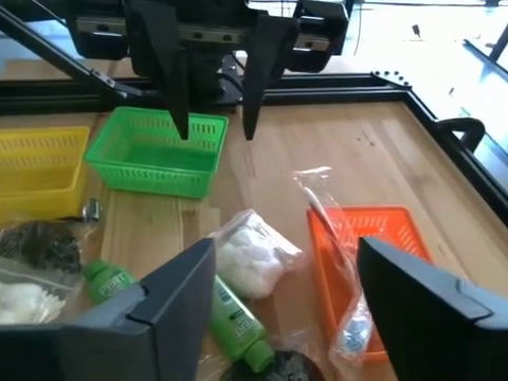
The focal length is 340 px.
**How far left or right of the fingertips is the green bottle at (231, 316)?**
left by 3.6 cm

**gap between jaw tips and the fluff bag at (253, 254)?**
24.5 cm

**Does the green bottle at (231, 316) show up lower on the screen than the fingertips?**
yes

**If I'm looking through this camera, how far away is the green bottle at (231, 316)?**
29.9 cm

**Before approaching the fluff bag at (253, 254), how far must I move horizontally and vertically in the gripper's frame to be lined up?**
left by 1.7 cm, down by 12.9 cm

